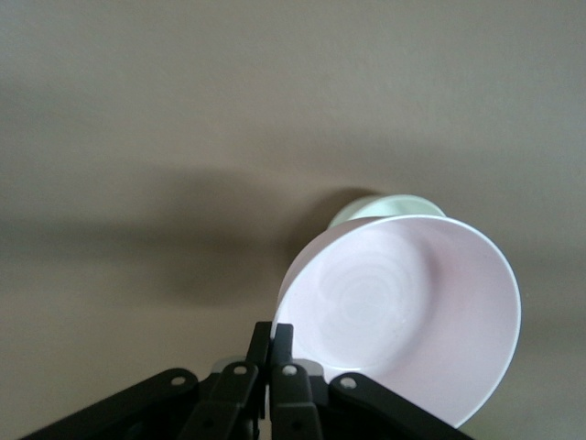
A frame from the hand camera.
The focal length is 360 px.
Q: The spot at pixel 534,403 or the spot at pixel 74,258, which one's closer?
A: The spot at pixel 74,258.
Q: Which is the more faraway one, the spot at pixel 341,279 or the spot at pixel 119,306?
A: The spot at pixel 119,306.
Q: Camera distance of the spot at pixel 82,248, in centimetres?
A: About 27.0 centimeters.
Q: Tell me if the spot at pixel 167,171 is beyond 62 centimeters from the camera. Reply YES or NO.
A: NO.
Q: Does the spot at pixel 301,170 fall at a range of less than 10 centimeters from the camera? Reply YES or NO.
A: NO.
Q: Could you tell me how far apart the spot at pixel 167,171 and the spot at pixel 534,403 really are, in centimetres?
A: About 52.6 centimeters.
